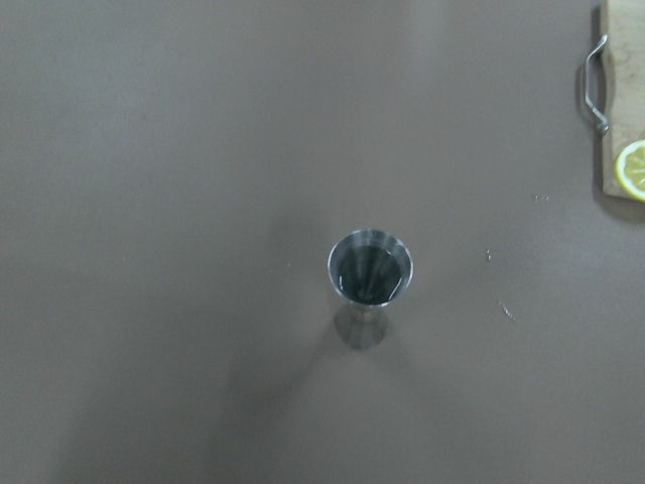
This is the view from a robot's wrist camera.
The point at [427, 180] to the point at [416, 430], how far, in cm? Just about 20.9 centimeters.
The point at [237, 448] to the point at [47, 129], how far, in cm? Just about 35.1 centimeters.
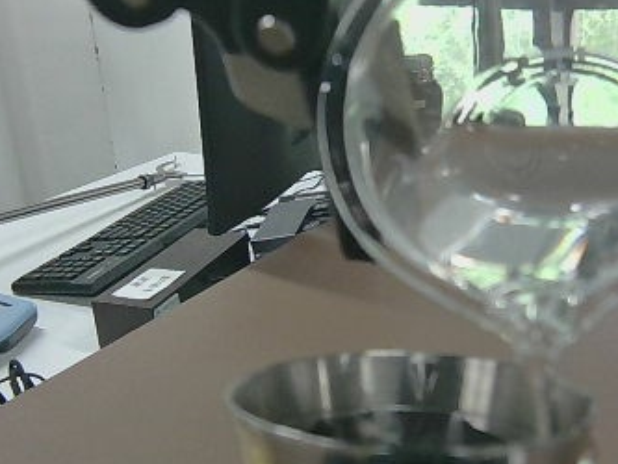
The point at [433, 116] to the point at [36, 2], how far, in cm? Just about 241.3 centimeters.
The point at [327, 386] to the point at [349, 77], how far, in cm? Just about 10.5 centimeters.
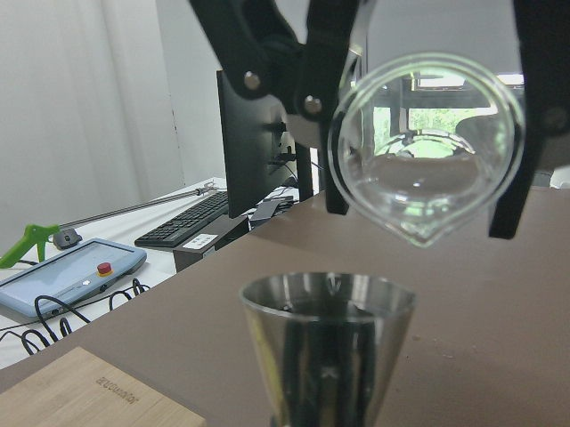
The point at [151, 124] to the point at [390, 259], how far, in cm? Just about 196.9 centimeters.
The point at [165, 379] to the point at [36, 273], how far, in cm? Just about 64.7 centimeters.
